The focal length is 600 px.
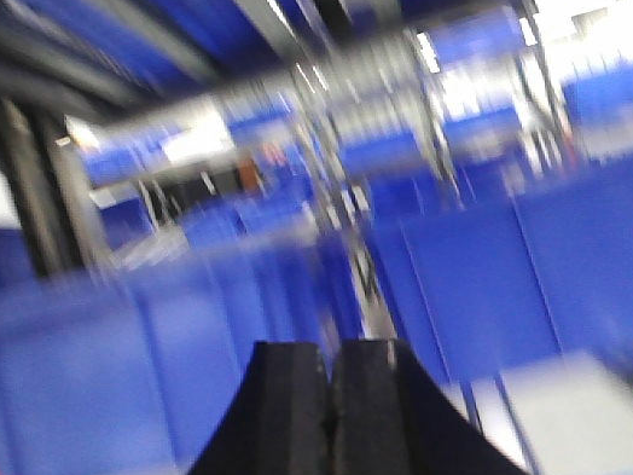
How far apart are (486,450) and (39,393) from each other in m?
0.478

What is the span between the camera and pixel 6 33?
2.287 ft

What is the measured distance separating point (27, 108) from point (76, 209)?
0.551ft

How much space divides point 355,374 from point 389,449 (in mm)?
18

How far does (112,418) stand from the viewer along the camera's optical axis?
18.52 inches

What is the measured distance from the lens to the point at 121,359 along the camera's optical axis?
1.524 feet

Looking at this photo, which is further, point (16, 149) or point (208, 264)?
point (16, 149)

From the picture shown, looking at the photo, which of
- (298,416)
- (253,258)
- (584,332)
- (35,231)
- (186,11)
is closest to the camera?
(298,416)

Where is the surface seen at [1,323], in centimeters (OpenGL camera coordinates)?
(-24.5, -6.7, -47.5)

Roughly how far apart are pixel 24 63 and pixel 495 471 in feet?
2.849

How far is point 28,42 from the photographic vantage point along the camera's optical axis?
2.425ft

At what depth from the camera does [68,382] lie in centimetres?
47.6

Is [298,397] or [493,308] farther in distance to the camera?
[493,308]

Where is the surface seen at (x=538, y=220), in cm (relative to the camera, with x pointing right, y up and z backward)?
(19.0, 1.5, -51.5)

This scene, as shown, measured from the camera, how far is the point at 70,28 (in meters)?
0.780

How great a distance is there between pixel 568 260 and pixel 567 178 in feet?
0.230

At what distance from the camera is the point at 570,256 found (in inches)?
20.20

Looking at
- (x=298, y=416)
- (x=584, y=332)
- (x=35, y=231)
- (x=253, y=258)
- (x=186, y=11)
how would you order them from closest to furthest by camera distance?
(x=298, y=416) < (x=253, y=258) < (x=584, y=332) < (x=186, y=11) < (x=35, y=231)

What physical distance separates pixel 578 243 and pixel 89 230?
0.740 m

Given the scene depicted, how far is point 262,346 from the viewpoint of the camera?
10.9cm

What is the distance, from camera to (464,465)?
7.6 cm

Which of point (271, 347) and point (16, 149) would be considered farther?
point (16, 149)

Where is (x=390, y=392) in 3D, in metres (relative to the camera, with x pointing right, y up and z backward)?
(0.012, -0.025, -0.096)
